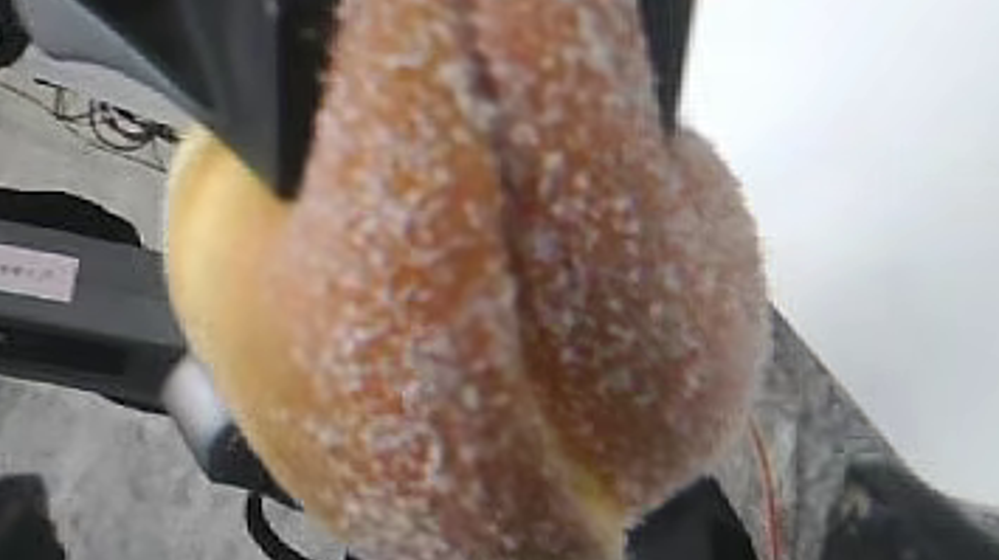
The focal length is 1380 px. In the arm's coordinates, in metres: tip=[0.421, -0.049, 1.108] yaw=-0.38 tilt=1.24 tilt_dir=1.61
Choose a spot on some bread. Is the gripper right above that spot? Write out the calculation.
Bread: pixel (485, 344)
Going straight down, the gripper lands at: (431, 510)
Gap right in the image: about 0.022 m
Gap up in the image: about 0.001 m
Image right, in the arm's axes = (cos(yaw), sin(yaw)) = (cos(-0.38), sin(-0.38)) = (0.929, -0.371)
Image up, in the arm's axes = (-sin(yaw), cos(yaw)) = (0.371, 0.929)
Move = gap right * image right + gap up * image up = 0.022 * (0.929, -0.371) + 0.001 * (0.371, 0.929) = (0.021, -0.007) m
New position = tip + move = (0.421, -0.049) + (0.021, -0.007) = (0.442, -0.056) m
Length of the move = sqrt(0.021^2 + (-0.007)^2) = 0.022 m
Lined up (within 0.02 m)? 0.022 >= 0.02, so no
